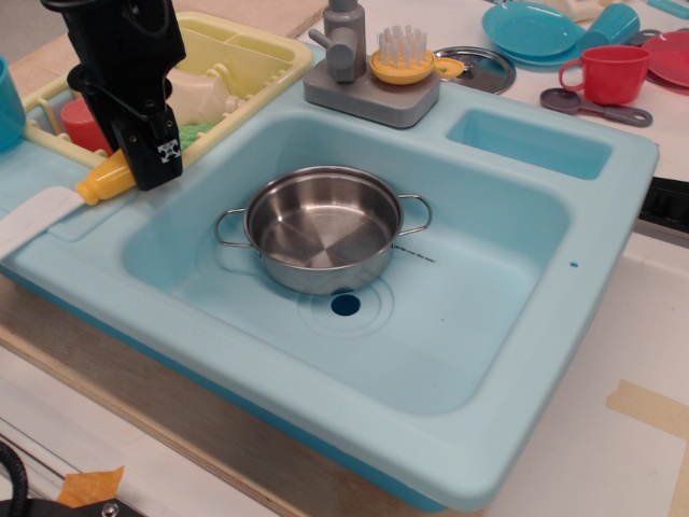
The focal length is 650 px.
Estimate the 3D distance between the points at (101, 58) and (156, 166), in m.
0.062
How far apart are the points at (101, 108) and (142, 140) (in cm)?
5.9
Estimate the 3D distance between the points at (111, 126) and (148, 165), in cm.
4.9
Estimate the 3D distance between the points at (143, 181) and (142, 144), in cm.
2.5
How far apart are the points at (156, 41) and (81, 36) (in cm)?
3.6
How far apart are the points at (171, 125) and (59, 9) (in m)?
0.071
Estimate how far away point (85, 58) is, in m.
0.315
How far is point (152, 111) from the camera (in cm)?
30.3
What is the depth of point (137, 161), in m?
0.329
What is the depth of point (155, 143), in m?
0.316
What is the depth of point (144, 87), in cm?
31.6
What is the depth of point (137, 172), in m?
0.338
